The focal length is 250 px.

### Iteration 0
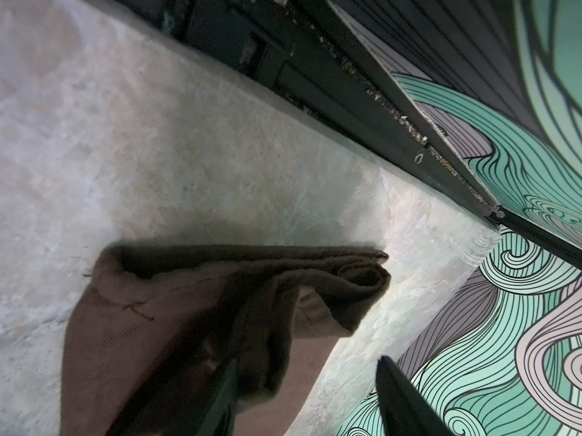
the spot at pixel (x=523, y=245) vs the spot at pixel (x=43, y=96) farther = the spot at pixel (x=523, y=245)
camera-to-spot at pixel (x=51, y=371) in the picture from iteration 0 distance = 125 millimetres
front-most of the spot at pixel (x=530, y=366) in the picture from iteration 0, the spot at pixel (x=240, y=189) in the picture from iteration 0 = the spot at pixel (x=240, y=189) in the picture from iteration 0

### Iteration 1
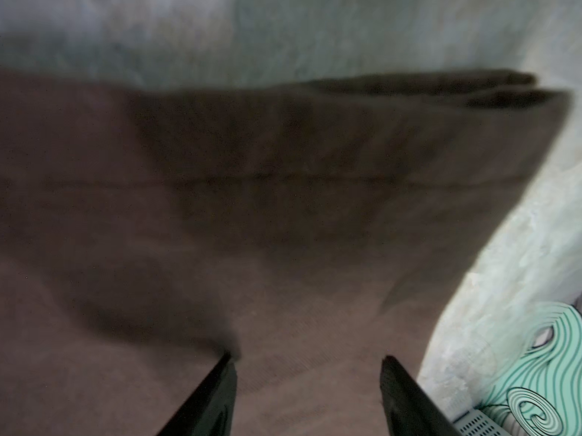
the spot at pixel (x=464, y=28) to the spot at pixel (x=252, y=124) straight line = 67 millimetres
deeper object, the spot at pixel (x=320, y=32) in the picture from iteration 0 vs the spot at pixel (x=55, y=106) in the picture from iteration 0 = the spot at pixel (x=320, y=32) in the picture from iteration 0
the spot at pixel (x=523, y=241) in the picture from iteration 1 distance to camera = 172 millimetres

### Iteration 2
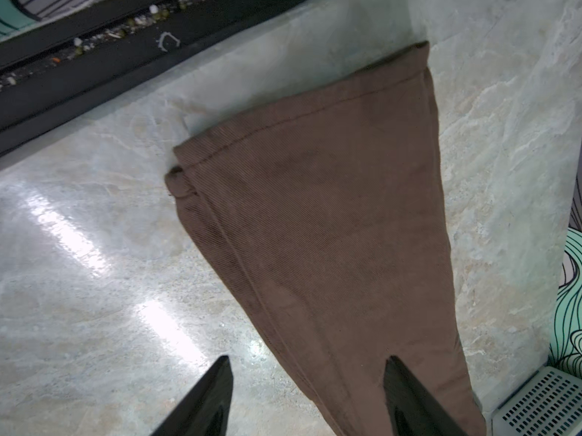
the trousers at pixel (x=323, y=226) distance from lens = 200 millimetres
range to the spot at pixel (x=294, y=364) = 242 millimetres
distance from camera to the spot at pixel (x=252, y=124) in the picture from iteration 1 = 62 millimetres

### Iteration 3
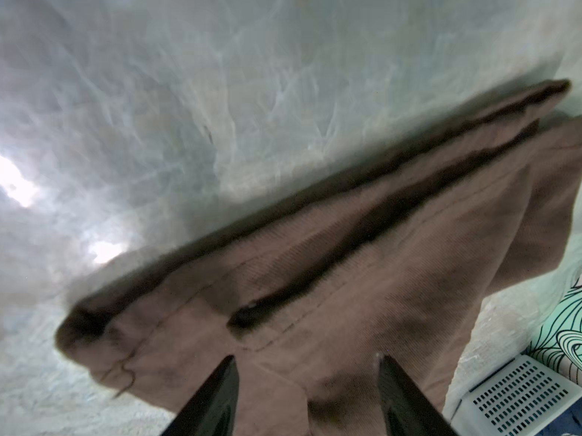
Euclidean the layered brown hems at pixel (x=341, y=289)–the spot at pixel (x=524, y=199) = 114 millimetres
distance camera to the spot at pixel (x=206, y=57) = 63 millimetres
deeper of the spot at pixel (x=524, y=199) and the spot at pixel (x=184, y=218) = the spot at pixel (x=524, y=199)
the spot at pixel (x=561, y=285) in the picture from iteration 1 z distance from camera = 303 millimetres
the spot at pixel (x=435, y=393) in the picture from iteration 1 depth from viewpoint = 330 millimetres
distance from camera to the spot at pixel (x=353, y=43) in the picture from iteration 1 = 62 millimetres
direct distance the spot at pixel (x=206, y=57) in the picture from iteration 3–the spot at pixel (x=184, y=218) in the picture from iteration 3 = 43 millimetres
